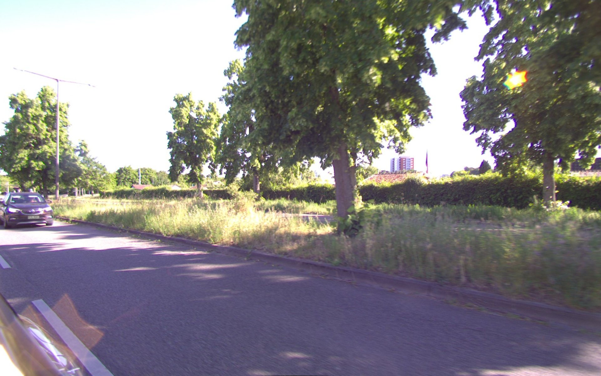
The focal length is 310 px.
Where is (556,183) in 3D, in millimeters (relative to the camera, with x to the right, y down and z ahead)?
(13932, -161, 16689)

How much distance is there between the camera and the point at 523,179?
20.1 meters

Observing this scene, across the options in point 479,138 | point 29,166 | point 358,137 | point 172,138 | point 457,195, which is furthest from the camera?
point 172,138

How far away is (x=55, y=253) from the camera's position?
8.07 m

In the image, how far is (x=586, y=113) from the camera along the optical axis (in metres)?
13.2

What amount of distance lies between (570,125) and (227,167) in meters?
29.0

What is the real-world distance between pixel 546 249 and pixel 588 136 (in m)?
11.9

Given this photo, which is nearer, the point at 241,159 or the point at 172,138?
the point at 241,159

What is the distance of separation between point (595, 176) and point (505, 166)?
453cm

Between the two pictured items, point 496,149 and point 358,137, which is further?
point 496,149

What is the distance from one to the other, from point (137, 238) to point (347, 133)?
26.3 ft

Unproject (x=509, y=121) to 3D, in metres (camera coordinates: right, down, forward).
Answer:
(13.95, -4.13, 20.40)

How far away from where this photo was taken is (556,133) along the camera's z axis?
47.2 ft

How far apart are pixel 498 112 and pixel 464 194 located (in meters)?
7.07

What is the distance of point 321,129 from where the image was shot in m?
7.11

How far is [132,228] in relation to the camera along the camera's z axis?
464 inches

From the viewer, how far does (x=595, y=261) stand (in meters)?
3.65

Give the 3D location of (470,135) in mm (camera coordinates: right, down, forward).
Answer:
(10840, -3113, 19393)

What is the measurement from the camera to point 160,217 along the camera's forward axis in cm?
1142

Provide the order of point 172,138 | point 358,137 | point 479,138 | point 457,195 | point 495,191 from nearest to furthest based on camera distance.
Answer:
point 358,137, point 479,138, point 495,191, point 457,195, point 172,138

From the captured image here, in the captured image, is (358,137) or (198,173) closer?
(358,137)

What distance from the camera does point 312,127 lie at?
6.37 m

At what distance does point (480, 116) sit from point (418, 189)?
8.03 meters
